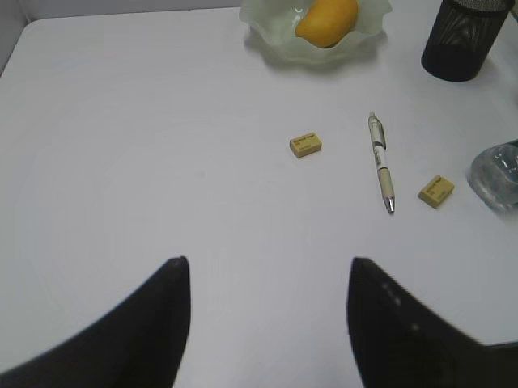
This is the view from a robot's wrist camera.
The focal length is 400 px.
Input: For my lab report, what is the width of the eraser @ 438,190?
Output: 1 inch
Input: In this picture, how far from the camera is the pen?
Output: 19 inches
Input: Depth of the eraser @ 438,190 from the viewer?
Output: 16 inches
